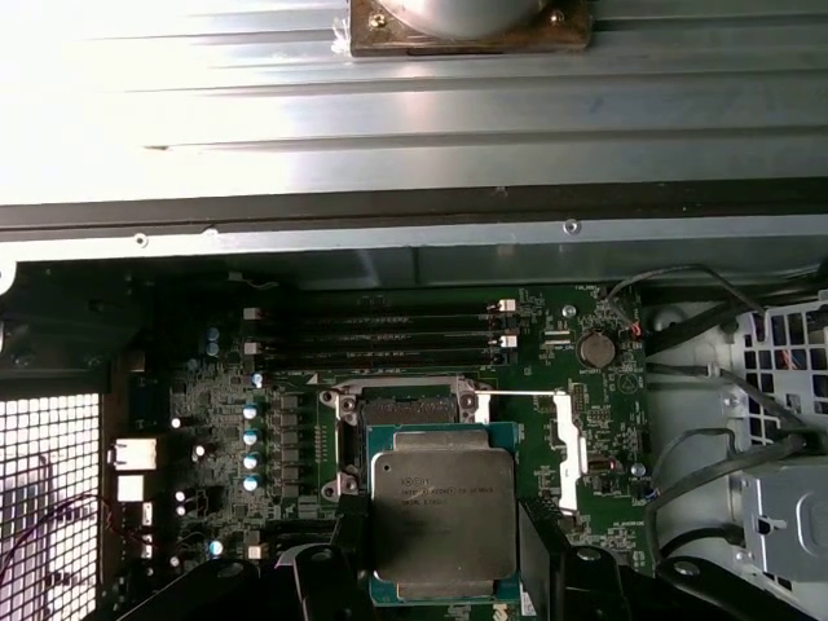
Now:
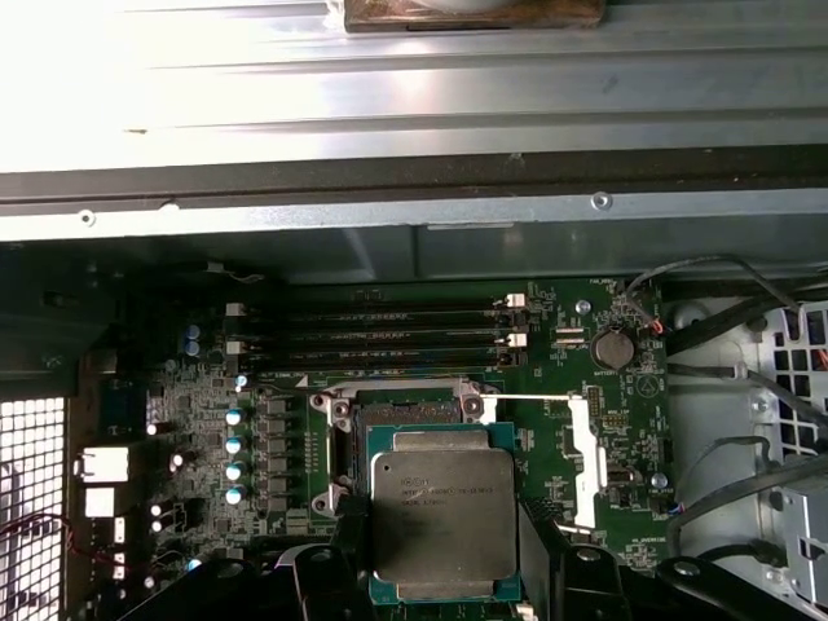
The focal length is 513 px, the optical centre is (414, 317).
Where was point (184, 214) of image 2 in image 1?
[222, 237]
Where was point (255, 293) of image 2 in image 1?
[270, 298]
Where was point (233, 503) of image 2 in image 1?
[250, 490]
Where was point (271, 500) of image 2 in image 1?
[284, 487]
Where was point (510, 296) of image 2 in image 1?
[502, 302]
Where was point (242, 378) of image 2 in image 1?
[258, 376]
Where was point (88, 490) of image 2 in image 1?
[120, 478]
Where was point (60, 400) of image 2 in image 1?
[95, 396]
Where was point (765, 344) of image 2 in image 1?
[736, 345]
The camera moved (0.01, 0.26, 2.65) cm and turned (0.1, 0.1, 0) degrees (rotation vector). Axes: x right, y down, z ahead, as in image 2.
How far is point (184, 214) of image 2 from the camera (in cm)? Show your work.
Same point in image 1: (222, 237)
Lens distortion: small
With the camera's turn undone = (222, 237) rotated by (-0.1, -0.1, 0) degrees = (221, 238)
Disparity in x = 221 − 184 = 37 px
Pixels from centre = 221 − 414 = -193 px
Depth = (focal length × move right − pixels from centre × move ahead) / disparity = (513 × 0.01 − (-193) × 2.65) / 37 = (5.13 − (-511.45)) / 37 = 516.58 / 37 = 14.0 cm
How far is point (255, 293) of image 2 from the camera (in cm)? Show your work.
Same point in image 1: (270, 298)
Lens distortion: small
With the camera's turn undone = (270, 298) rotated by (-0.1, -0.1, 0) degrees = (269, 299)
Disparity in x = 269 − 255 = 14 px
Pixels from centre = 269 − 414 = -145 px
Depth = (focal length × move right − pixels from centre × move ahead) / disparity = (513 × 0.01 − (-145) × 2.65) / 14 = (5.13 − (-384.25)) / 14 = 389.38 / 14 = 27.8 cm
